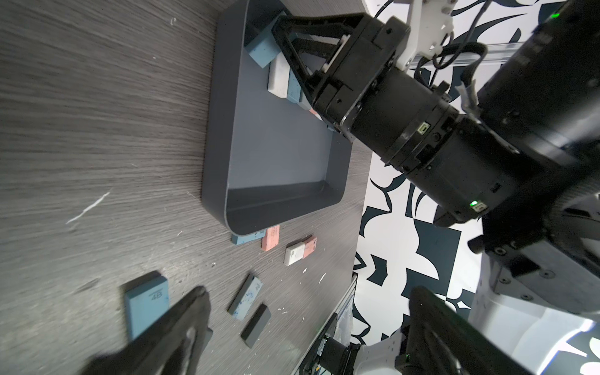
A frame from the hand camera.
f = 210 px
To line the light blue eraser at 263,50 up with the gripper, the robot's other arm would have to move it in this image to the right.
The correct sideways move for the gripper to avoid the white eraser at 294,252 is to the right.
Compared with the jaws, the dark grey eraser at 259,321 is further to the left in the image.
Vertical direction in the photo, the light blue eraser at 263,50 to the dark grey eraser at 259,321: down.
